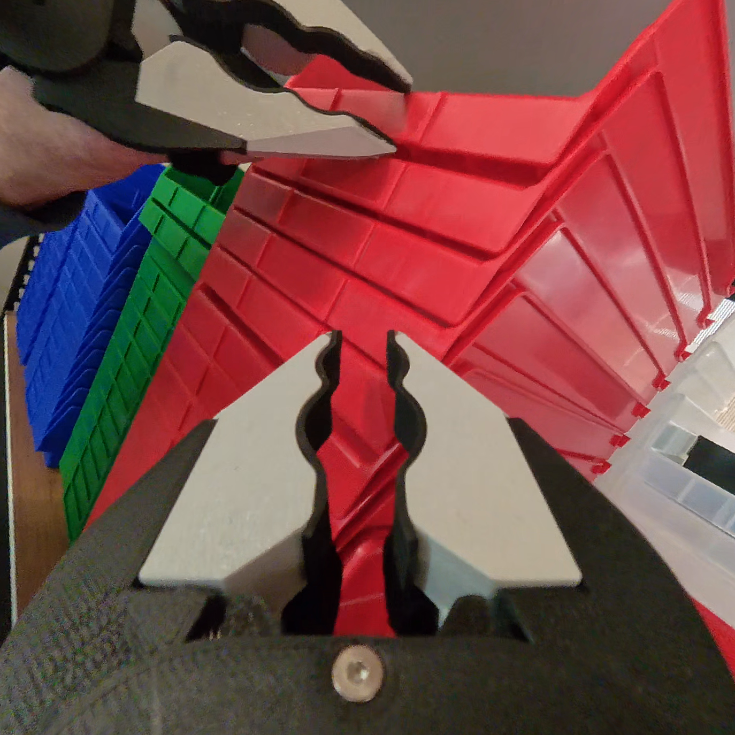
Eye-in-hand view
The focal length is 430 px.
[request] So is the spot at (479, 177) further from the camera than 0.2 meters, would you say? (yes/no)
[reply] no
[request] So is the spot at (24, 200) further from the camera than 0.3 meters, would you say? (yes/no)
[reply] no
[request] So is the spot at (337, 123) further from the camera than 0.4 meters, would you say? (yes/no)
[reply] no
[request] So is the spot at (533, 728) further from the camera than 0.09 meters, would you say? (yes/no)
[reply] no
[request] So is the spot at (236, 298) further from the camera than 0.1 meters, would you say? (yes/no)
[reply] yes
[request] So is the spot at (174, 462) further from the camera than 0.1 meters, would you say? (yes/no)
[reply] no
